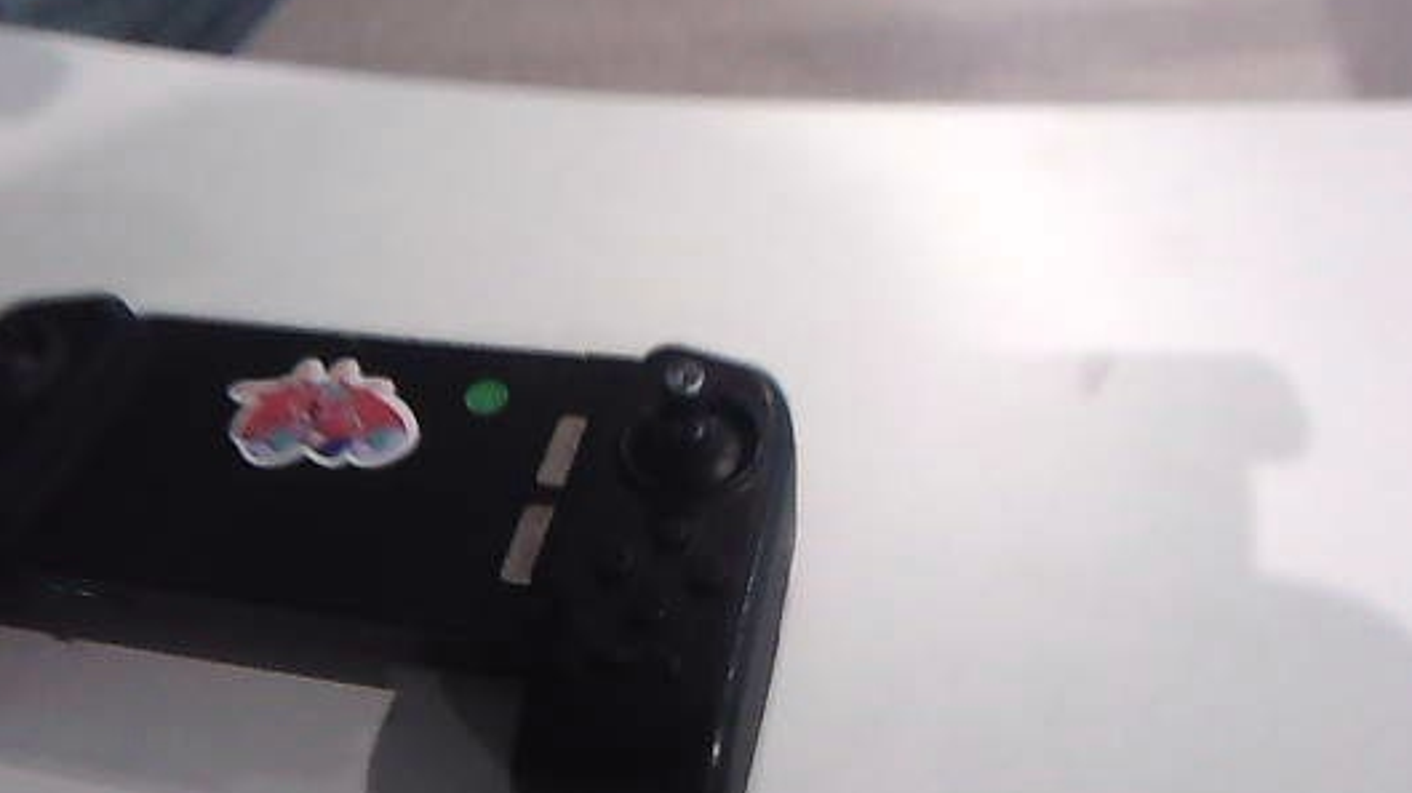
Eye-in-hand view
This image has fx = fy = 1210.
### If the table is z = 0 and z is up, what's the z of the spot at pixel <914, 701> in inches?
Roughly 0 inches.

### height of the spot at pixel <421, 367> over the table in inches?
Roughly 1 inch.

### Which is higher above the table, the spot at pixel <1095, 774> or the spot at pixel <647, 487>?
The spot at pixel <647, 487>.

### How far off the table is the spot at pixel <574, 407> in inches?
Roughly 1 inch.

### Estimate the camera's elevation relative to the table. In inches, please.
Roughly 9 inches.

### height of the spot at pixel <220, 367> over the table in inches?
Roughly 1 inch.

